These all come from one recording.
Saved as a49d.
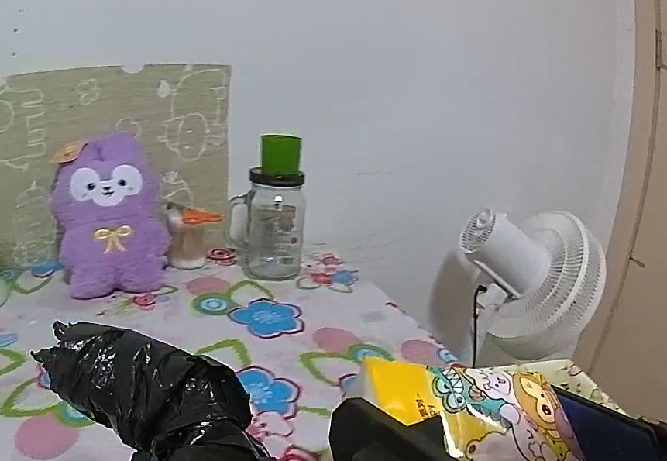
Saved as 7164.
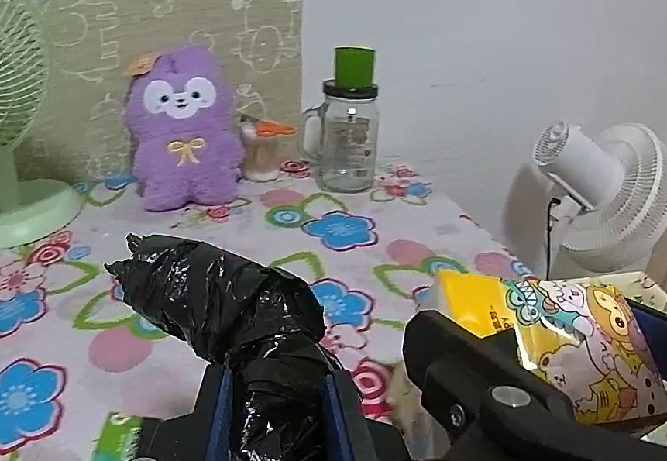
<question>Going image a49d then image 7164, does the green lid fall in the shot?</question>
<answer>no</answer>
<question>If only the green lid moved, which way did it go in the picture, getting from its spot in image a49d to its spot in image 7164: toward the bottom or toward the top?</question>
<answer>toward the top</answer>
